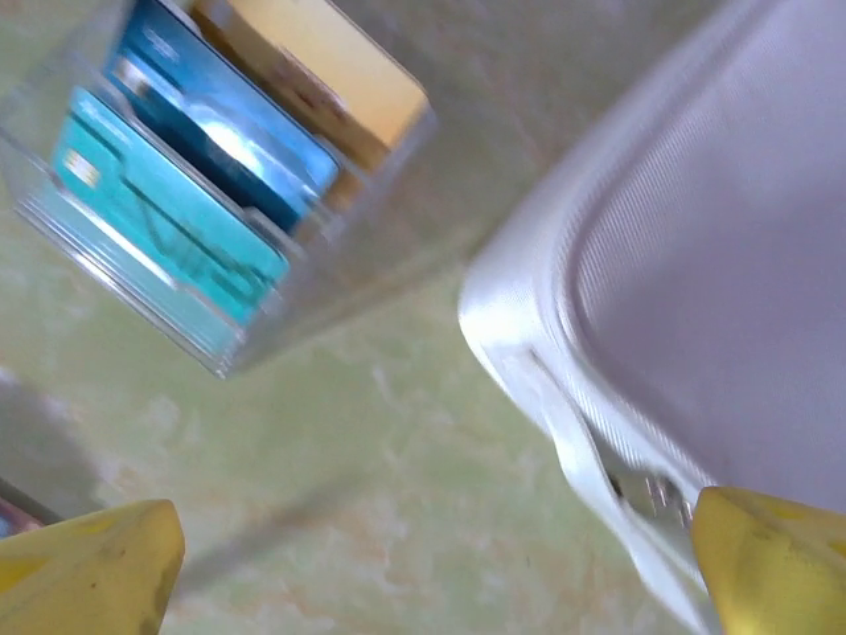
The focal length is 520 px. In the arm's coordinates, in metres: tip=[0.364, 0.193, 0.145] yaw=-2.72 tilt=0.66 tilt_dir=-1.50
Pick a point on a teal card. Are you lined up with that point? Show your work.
Teal card: at (159, 212)
Spot straight below the gripper: (355, 461)
Offset right in the image: about -0.074 m
Offset up in the image: about 0.090 m
Image right, in the arm's axes = (cos(yaw), sin(yaw)) = (cos(-2.72), sin(-2.72)) = (-0.912, -0.409)
Image up, in the arm's axes = (-sin(yaw), cos(yaw)) = (0.409, -0.912)
Move = offset right * image right + offset up * image up = -0.074 * (-0.912, -0.409) + 0.090 * (0.409, -0.912) = (0.104, -0.052) m
Target = tip + move = (0.364, 0.193) + (0.104, -0.052) = (0.468, 0.141) m
Distance to move = sqrt(0.104^2 + (-0.052)^2) = 0.116 m
Lined up (within 0.02 m)? 0.116 >= 0.02, so no
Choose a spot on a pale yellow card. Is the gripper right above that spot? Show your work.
Pale yellow card: at (323, 60)
Spot straight below the gripper: (355, 461)
Offset right in the image: about -0.018 m
Offset up in the image: about 0.140 m
Image right, in the arm's axes = (cos(yaw), sin(yaw)) = (cos(-2.72), sin(-2.72)) = (-0.912, -0.409)
Image up, in the arm's axes = (-sin(yaw), cos(yaw)) = (0.409, -0.912)
Move = offset right * image right + offset up * image up = -0.018 * (-0.912, -0.409) + 0.140 * (0.409, -0.912) = (0.074, -0.120) m
Target = tip + move = (0.364, 0.193) + (0.074, -0.120) = (0.438, 0.073) m
Distance to move = sqrt(0.074^2 + (-0.120)^2) = 0.141 m
Lined up (within 0.02 m)? 0.141 >= 0.02, so no
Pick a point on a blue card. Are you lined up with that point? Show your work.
Blue card: at (225, 119)
Spot straight below the gripper: (355, 461)
Offset right in the image: about -0.052 m
Offset up in the image: about 0.120 m
Image right, in the arm's axes = (cos(yaw), sin(yaw)) = (cos(-2.72), sin(-2.72)) = (-0.912, -0.409)
Image up, in the arm's axes = (-sin(yaw), cos(yaw)) = (0.409, -0.912)
Move = offset right * image right + offset up * image up = -0.052 * (-0.912, -0.409) + 0.120 * (0.409, -0.912) = (0.097, -0.088) m
Target = tip + move = (0.364, 0.193) + (0.097, -0.088) = (0.461, 0.105) m
Distance to move = sqrt(0.097^2 + (-0.088)^2) = 0.131 m
Lined up (within 0.02 m)? 0.131 >= 0.02, so no
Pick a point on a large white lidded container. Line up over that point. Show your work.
Large white lidded container: at (715, 263)
Spot straight below the gripper: (355, 461)
Offset right in the image: about 0.107 m
Offset up in the image: about 0.064 m
Image right, in the arm's axes = (cos(yaw), sin(yaw)) = (cos(-2.72), sin(-2.72)) = (-0.912, -0.409)
Image up, in the arm's axes = (-sin(yaw), cos(yaw)) = (0.409, -0.912)
Move = offset right * image right + offset up * image up = 0.107 * (-0.912, -0.409) + 0.064 * (0.409, -0.912) = (-0.071, -0.102) m
Target = tip + move = (0.364, 0.193) + (-0.071, -0.102) = (0.293, 0.091) m
Distance to move = sqrt((-0.071)^2 + (-0.102)^2) = 0.124 m
Lined up already (within 0.02 m)? 0.124 >= 0.02, so no
